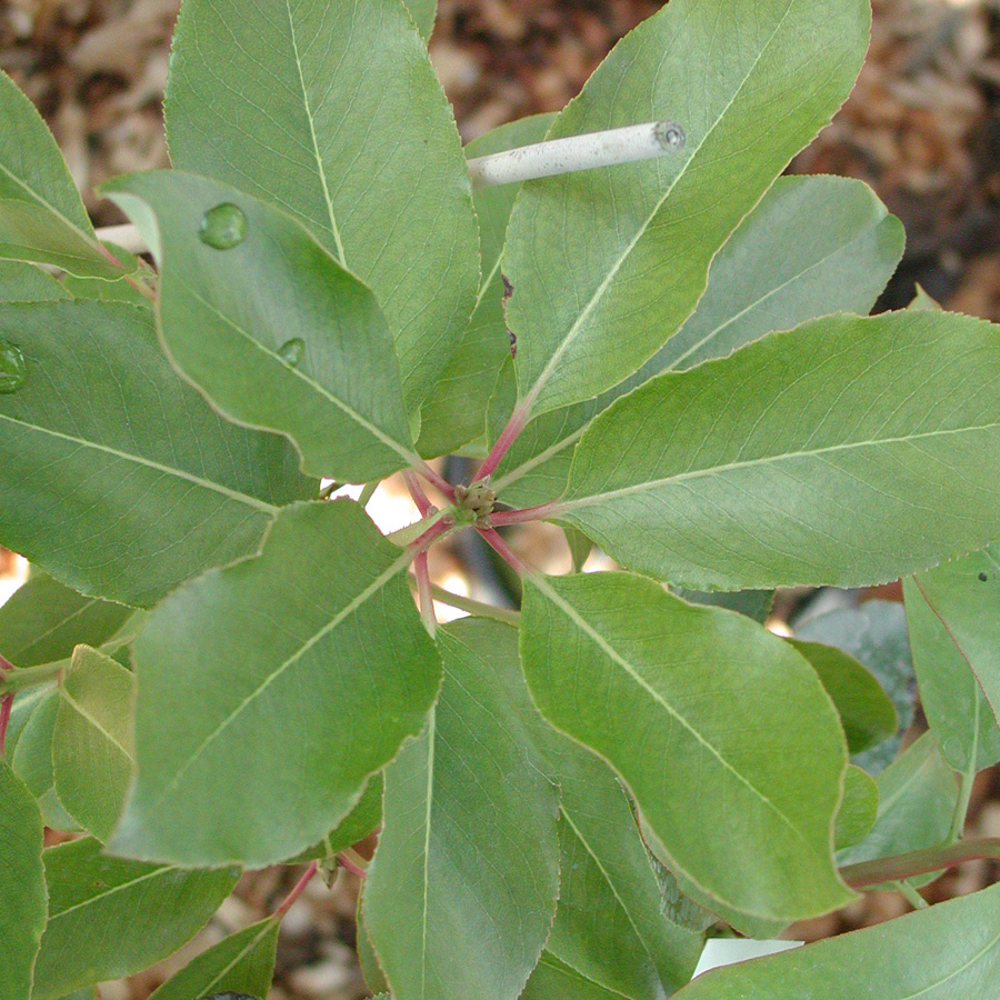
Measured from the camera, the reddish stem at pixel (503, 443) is 342 mm away.
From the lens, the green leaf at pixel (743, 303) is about 358 mm away.
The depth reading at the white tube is 292 mm.
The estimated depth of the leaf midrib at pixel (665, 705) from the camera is 293 mm.
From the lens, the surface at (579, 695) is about 299 mm away.
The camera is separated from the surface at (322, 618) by 282 mm.
